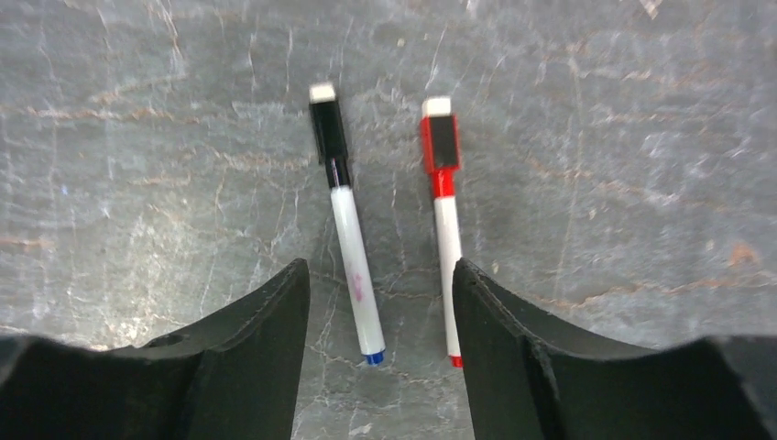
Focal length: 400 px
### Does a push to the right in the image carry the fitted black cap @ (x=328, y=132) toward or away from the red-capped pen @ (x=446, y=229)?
toward

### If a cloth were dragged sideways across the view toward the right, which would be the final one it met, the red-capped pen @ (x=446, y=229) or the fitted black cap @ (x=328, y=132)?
the red-capped pen

